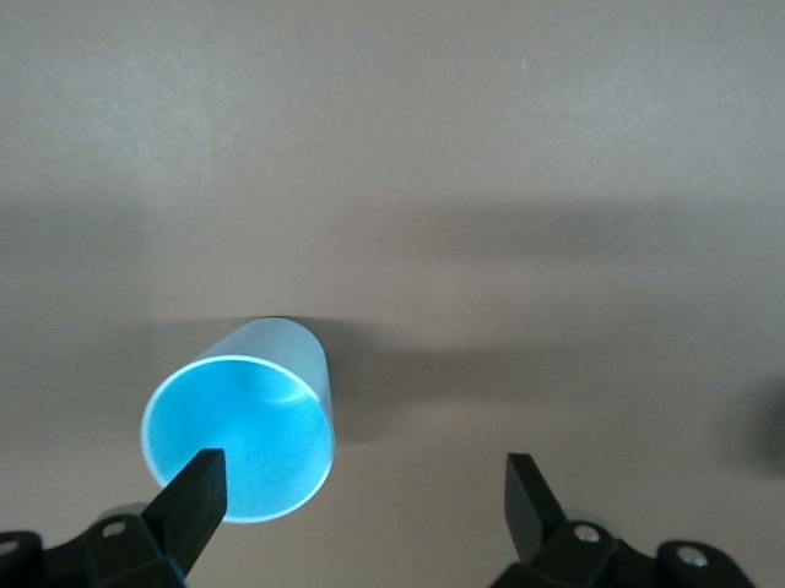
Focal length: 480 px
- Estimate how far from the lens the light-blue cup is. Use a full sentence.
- From the viewpoint of this photo, the light-blue cup is 10.7 inches away.
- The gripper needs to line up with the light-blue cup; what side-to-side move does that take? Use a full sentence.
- Centering the tool tip on the light-blue cup calls for a sideways translation of 2.9 inches left.
